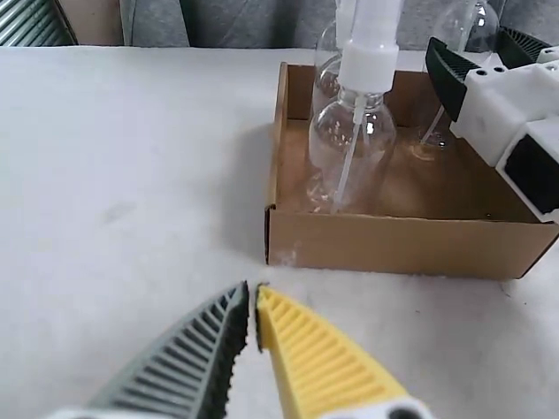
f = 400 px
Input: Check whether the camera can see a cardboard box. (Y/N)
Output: Y
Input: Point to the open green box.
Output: I can't answer that: there isn't an open green box in the photo.
